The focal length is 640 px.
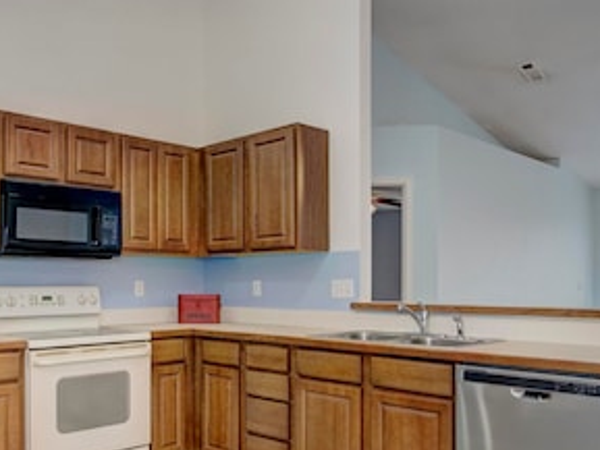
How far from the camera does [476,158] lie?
6559 mm

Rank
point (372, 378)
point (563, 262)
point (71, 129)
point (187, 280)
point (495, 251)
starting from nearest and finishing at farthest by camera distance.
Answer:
point (372, 378) < point (71, 129) < point (187, 280) < point (495, 251) < point (563, 262)

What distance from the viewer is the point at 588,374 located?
94.8 inches

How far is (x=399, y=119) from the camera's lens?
651 centimetres

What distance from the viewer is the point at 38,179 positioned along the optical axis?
3.55 m

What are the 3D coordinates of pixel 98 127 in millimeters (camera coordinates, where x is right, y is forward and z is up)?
(-1345, 4232, 640)

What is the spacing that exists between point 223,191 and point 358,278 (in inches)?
42.0

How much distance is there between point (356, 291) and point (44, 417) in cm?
193

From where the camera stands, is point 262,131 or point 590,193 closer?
point 262,131

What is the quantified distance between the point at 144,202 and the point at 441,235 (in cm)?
290

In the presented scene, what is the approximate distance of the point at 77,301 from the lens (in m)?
3.80

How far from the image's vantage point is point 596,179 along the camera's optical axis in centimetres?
914

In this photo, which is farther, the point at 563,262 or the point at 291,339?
the point at 563,262

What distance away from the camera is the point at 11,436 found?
2956 mm

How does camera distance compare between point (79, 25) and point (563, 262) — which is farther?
point (563, 262)

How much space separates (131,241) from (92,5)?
1613 millimetres

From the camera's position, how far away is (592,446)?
2.37 metres

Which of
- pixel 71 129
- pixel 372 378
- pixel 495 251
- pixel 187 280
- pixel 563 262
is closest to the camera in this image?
pixel 372 378

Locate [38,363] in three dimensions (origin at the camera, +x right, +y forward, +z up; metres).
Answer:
(-1.32, 3.05, -0.70)

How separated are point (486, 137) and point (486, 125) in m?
0.18

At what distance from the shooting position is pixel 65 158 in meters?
3.67

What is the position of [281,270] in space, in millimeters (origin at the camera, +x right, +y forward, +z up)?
(-137, 4301, -314)

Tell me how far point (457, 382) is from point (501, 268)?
440 cm
